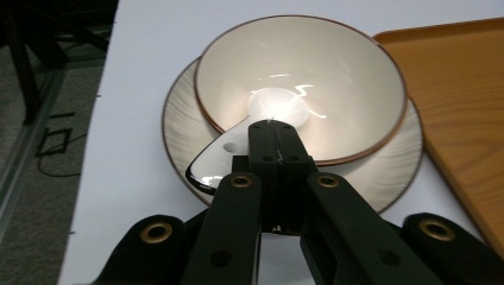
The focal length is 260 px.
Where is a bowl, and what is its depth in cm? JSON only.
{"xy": [303, 55], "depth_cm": 18.2}
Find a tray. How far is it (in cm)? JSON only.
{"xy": [447, 56], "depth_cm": 25.1}
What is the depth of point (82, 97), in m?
1.135
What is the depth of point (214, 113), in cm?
15.5
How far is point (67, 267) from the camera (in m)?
0.156
